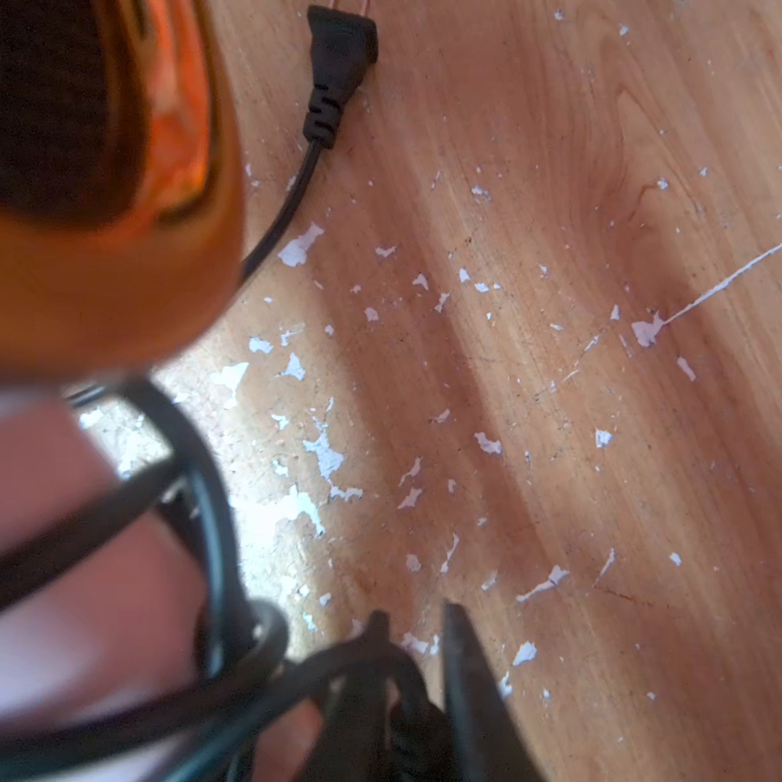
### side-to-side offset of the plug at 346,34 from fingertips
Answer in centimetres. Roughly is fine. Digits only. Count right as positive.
-3

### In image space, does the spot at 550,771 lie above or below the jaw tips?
below

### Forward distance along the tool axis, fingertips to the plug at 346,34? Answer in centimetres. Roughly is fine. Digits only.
14

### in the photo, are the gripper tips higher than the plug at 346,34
no

